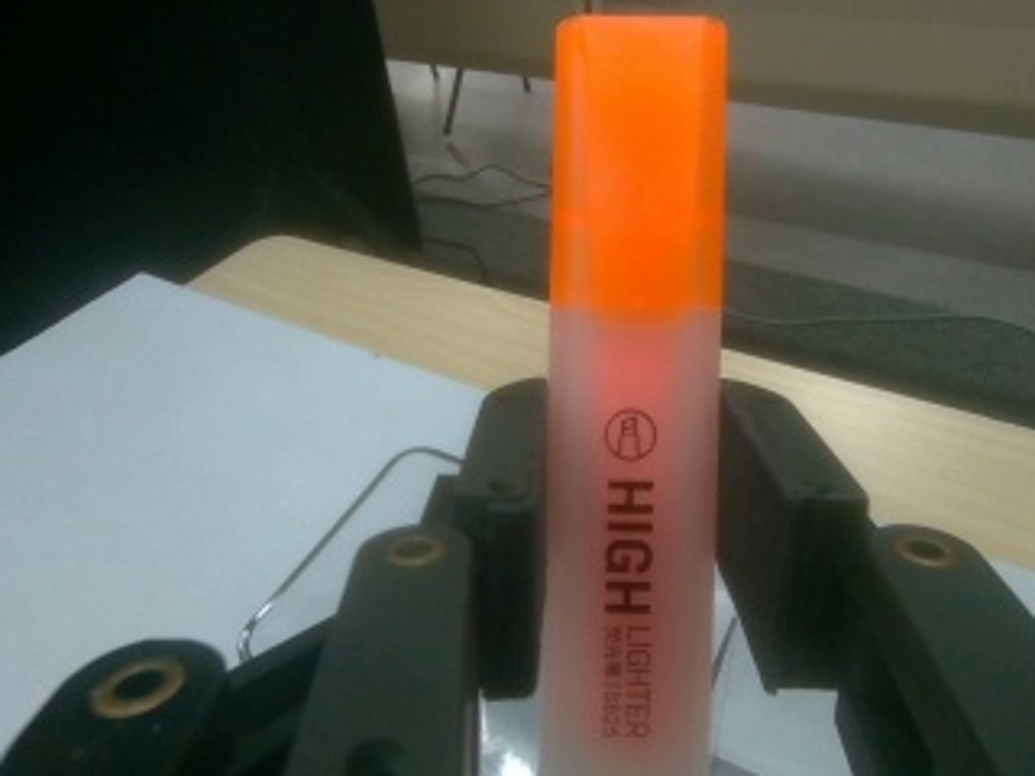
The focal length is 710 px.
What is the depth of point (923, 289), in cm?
151.6
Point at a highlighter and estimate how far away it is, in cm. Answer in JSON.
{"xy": [638, 63], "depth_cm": 8.0}
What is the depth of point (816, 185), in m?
1.88
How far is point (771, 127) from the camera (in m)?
2.17
